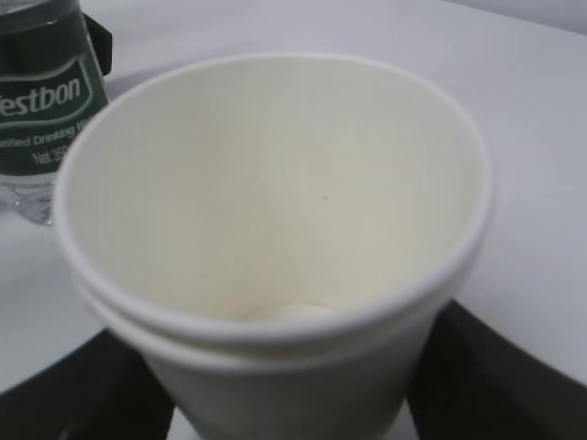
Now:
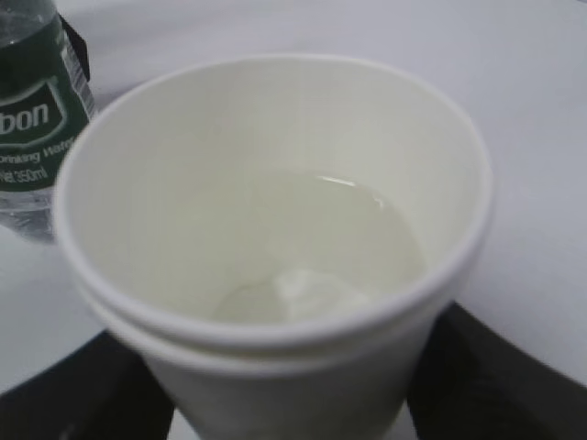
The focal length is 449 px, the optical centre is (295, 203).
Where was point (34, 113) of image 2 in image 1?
[70, 86]
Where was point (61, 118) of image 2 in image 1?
[89, 95]
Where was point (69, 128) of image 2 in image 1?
[94, 106]
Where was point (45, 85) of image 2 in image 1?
[76, 62]
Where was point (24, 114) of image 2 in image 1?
[62, 87]
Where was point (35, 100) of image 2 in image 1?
[70, 74]
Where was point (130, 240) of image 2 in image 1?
[199, 169]
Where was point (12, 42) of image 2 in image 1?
[50, 22]
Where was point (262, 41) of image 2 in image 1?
[224, 46]
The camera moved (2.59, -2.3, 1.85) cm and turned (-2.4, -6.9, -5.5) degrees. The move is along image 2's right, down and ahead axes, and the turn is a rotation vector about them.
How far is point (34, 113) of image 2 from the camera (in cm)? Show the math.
Match in image 1: (70, 86)
Lens distortion: small
Without the rotation = (70, 86) rotated by (2.4, 6.9, 5.5) degrees = (144, 54)
Disparity in x = 144 − 34 = 110 px
Pixels from centre = 144 − 295 = -151 px
Depth = (focal length × move right − pixels from centre × move ahead) / disparity = (449 × 2.59 − (-151) × 1.85) / 110 = (1162.91 − (-279.35)) / 110 = 1442.26 / 110 = 13.1 cm
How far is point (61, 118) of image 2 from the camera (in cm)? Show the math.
Match in image 1: (89, 95)
Lens distortion: small
Without the rotation = (89, 95) rotated by (2.4, 6.9, 5.5) degrees = (161, 64)
Disparity in x = 161 − 61 = 100 px
Pixels from centre = 161 − 295 = -134 px
Depth = (focal length × move right − pixels from centre × move ahead) / disparity = (449 × 2.59 − (-134) × 1.85) / 100 = (1162.91 − (-247.9)) / 100 = 1410.81 / 100 = 14.1 cm
